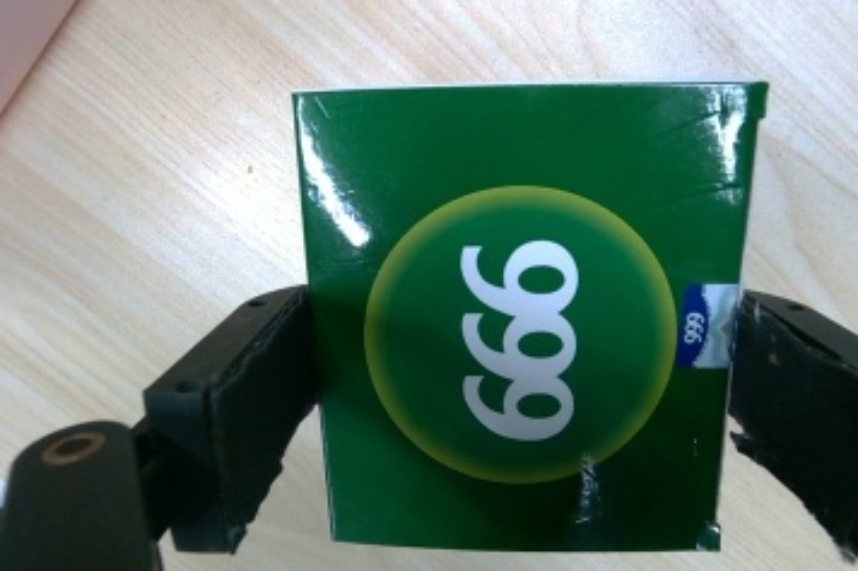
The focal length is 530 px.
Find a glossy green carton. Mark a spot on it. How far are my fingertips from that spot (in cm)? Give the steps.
Where the fingertips would meet: pixel (510, 312), depth ≈ 11.2 cm
Glossy green carton: pixel (524, 213), depth ≈ 7.7 cm
Forward = object depth - fingertip depth = 7.7 - 11.2 = -3.5 cm
Right of the fingertips ≈ -0.1 cm
Down from the fingertips ≈ -1.6 cm
Straight-line distance = √(forward² + right² + down²) = √((-3.5)² + (-0.1)² + (-1.6)²) = 3.8 cm
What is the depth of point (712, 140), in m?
0.072
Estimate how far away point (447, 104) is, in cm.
7.3
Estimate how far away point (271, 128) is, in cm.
15.9
